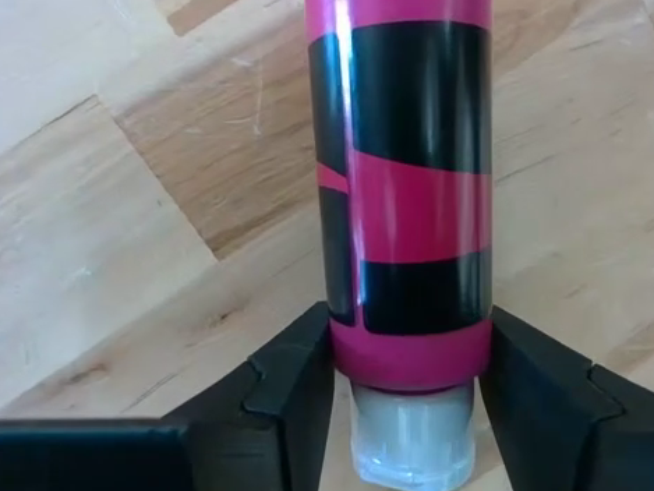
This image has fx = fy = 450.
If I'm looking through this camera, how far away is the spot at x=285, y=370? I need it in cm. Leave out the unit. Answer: 7.1
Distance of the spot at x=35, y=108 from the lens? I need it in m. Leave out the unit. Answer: 0.089
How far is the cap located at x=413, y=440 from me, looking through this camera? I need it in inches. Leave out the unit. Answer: 3.3
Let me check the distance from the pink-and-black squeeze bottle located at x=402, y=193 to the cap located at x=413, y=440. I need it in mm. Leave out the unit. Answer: 46
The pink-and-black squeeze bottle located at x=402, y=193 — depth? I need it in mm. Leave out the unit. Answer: 74
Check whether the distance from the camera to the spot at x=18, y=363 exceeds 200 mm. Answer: no
